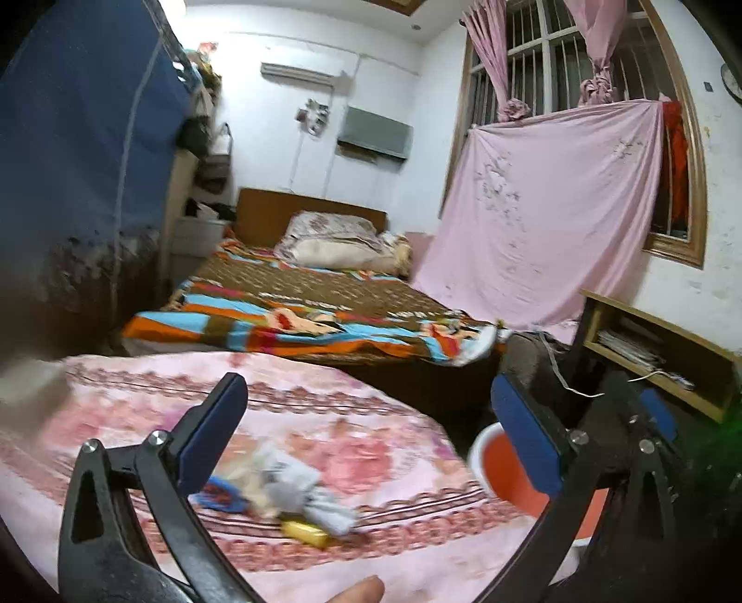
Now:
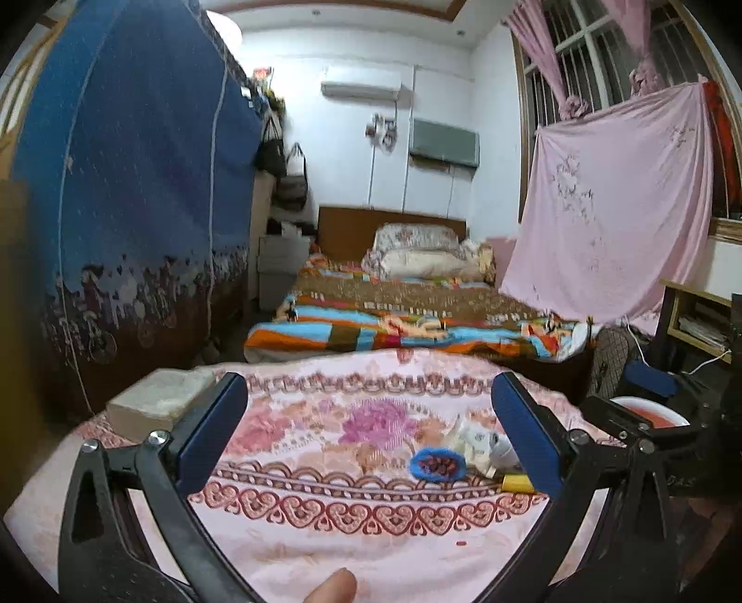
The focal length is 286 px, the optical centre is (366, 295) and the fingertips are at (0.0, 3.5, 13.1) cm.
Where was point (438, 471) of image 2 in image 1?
[214, 498]
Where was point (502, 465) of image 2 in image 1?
[284, 508]
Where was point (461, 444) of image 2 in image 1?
[247, 473]
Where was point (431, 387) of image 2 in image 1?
[252, 398]
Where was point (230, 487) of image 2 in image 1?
[50, 475]
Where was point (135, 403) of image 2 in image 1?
out of view
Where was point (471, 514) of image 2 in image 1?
[243, 553]
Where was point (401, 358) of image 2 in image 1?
[233, 362]
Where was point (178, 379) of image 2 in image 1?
[35, 369]
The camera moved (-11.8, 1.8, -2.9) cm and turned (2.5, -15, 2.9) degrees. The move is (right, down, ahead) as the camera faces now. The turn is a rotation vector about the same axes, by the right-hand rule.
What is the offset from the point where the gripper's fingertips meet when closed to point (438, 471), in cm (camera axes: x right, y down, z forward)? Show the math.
Match in image 1: (214, 498)
Lens distortion: too large to triangulate
Estimated depth ≈ 19.1 cm
Right of the camera ≈ 5.7 cm
Down from the camera ≈ 13.9 cm
From the fingertips = (right, down, depth) − fingertips = (5.7, 13.9, 19.1) − (0.0, 3.5, 13.1) = (5.7, 10.4, 6.0) cm
Is that point where the fingertips would close? no
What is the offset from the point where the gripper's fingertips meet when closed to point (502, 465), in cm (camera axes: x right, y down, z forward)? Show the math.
Match in image 1: (284, 508)
Lens distortion: too large to triangulate
Estimated depth ≈ 18.5 cm
Right of the camera ≈ 11.3 cm
Down from the camera ≈ 14.0 cm
From the fingertips = (right, down, depth) − fingertips = (11.3, 14.0, 18.5) − (0.0, 3.5, 13.1) = (11.3, 10.5, 5.4) cm
Is that point where the fingertips would close? no
